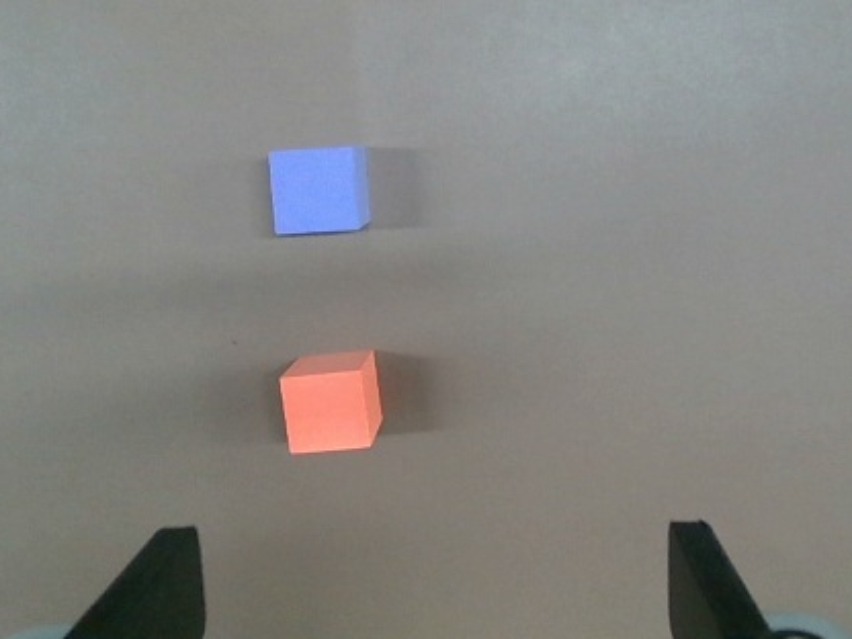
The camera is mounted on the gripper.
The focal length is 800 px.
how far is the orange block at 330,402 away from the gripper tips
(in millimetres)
The orange block at 330,402 is 450 millimetres away.
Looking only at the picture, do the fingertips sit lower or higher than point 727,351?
The fingertips are lower in the picture.
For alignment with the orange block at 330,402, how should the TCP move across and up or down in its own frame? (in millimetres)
Shift 104 millimetres to the left and 105 millimetres down.
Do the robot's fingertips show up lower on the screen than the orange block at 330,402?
Yes.
